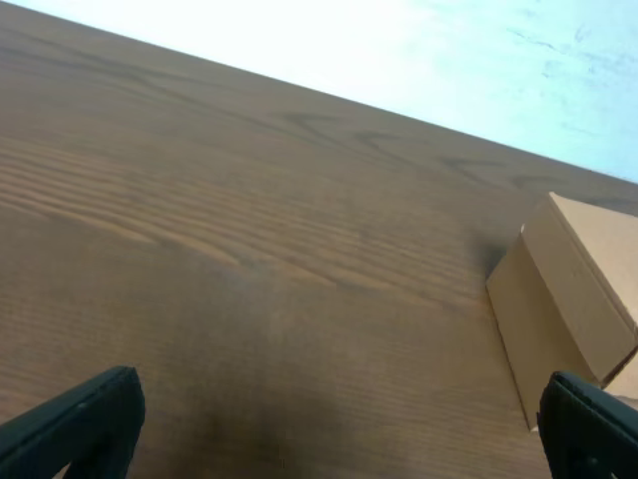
Q1. Tell me the distance from the camera to the point at (379, 166).
A1. Roughly 0.475 m from the viewpoint.

Q2. More than 0.4 m between the camera and the point at (418, 115)? Answer yes or no.
A2. Yes.

Q3. Depth check: is the point at (235, 79) in front of the point at (592, 369) from the camera's point of view? Answer yes or no.
A3. No.

Q4. Measure how far the point at (629, 144) and the point at (531, 160) are from each other.
A4. My estimate is 0.153 m.

Q5. The point at (418, 115) is how far from the point at (592, 369)?
A5. About 0.446 m, straight-line.

Q6. The point at (379, 166) to the point at (485, 236), how far?
A6. approx 0.136 m

Q7. Are the camera and the point at (485, 236) more than 0.3 m apart? Answer yes or no.
A7. Yes.

Q8. what depth is the point at (629, 144) at
A8. Roughly 0.602 m.

